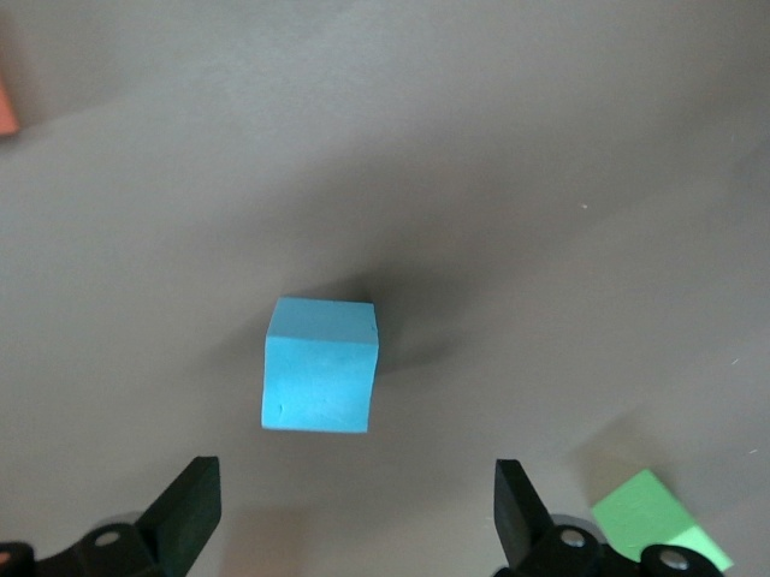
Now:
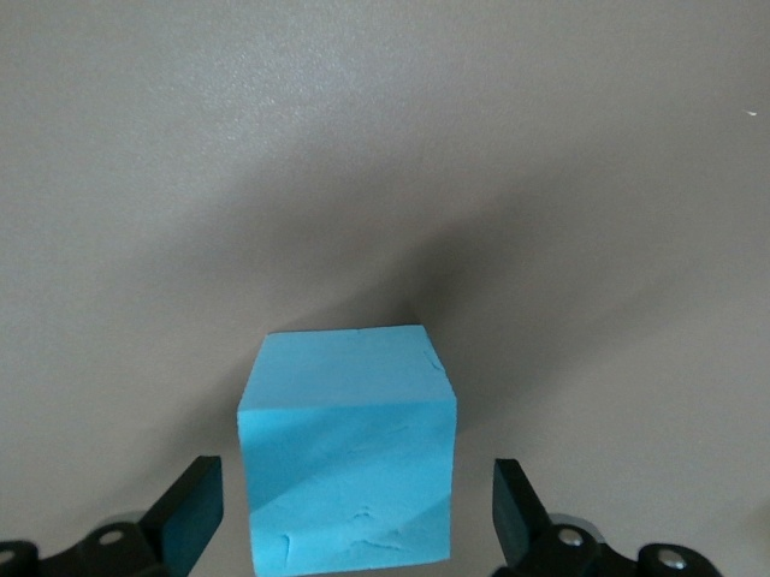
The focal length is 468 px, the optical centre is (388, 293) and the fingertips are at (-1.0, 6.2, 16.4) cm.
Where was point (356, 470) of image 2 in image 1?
[322, 376]
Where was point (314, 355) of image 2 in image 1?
[307, 312]
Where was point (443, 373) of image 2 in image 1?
[376, 332]
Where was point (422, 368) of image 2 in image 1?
[366, 328]
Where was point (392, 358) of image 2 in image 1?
[351, 320]
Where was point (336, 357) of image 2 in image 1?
[319, 315]
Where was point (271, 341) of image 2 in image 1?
[282, 301]
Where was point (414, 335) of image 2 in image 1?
[366, 309]
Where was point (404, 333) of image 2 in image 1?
[361, 307]
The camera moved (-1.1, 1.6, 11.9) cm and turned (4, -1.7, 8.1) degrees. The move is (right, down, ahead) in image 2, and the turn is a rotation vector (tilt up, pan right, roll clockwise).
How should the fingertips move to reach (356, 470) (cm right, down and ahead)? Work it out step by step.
Same point in image 1: (322, 376)
Lens distortion: small
With the camera's turn undone = (322, 376) rotated by (-4, 1.7, -8.1) degrees = (350, 417)
Disparity in y = 417 − 470 = -53 px
Pixels from centre = 417 − 293 = 124 px
Depth = (focal length × move down − pixels from centre × move ahead) ÷ disparity = (468 × 1.6 − 124 × 11.9) ÷ (-53) = (748.8 − 1475.6) ÷ (-53) = -726.8 ÷ (-53) = 13.7 cm
Right of the camera = (x − centre x) × depth ÷ focal length = (356 − 388) × 13.7 ÷ 468 = -0.9 cm
Down from the camera = (y − centre y) × depth ÷ focal length = (470 − 293) × 13.7 ÷ 468 = 5.2 cm
Offset = (right, down, depth) − fingertips = (-0.9, 5.2, 13.7) − (-1.0, 6.2, 16.4) = (0.1, -1.0, -2.7) cm
Between the fingers? maybe
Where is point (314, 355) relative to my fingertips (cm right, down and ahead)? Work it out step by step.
Same point in image 1: (307, 312)
Lens distortion: small
With the camera's turn undone = (307, 312) rotated by (-4, 1.7, -8.1) degrees = (327, 355)
Disparity in x = 327 − 314 = 13 px
Pixels from centre = 327 − 388 = -61 px
Depth = (focal length × move right − pixels from centre × move ahead) ÷ disparity = (468 × (-1.1) − (-61) × 11.9) ÷ 13 = (-514.8 − (-725.9)) ÷ 13 = 211.1 ÷ 13 = 16.2 cm
Right of the camera = (x − centre x) × depth ÷ focal length = (314 − 388) × 16.2 ÷ 468 = -2.6 cm
Down from the camera = (y − centre y) × depth ÷ focal length = (355 − 293) × 16.2 ÷ 468 = 2.1 cm
Offset = (right, down, depth) − fingertips = (-2.6, 2.1, 16.2) − (-1.0, 6.2, 16.4) = (-1.6, -4.1, -0.2) cm
Between the fingers? no
